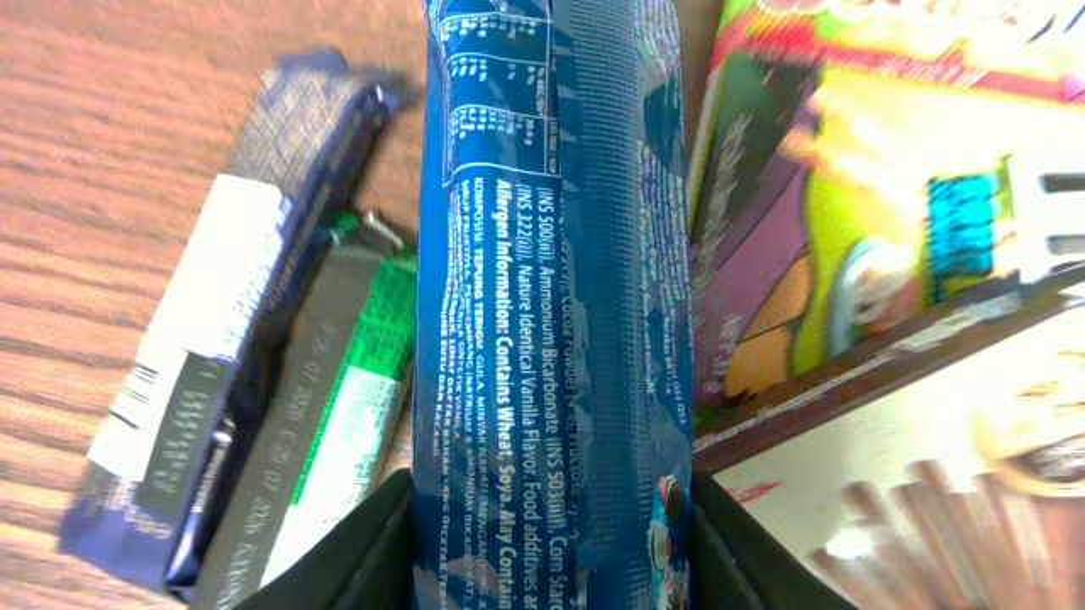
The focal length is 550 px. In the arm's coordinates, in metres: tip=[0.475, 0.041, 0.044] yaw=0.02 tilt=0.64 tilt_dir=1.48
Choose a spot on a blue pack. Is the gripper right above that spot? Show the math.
Blue pack: at (555, 356)
Where the gripper would land: (542, 500)
Offset right in the image ≈ 0.000 m
Offset up in the image ≈ 0.022 m
Image right, in the arm's axes = (cos(yaw), sin(yaw)) = (cos(0.02), sin(0.02)) = (1.000, 0.020)
Image up, in the arm's axes = (-sin(yaw), cos(yaw)) = (-0.020, 1.000)
Move = offset right × image right + offset up × image up = 0.000 × (1.000, 0.020) + 0.022 × (-0.020, 1.000) = (0.000, 0.022) m
New position = tip + move = (0.475, 0.041) + (0.000, 0.022) = (0.475, 0.063) m
Distance to move = √(0.000² + 0.022²) = 0.022 m
Lined up (within 0.02 m)? 0.022 ≥ 0.02, so no
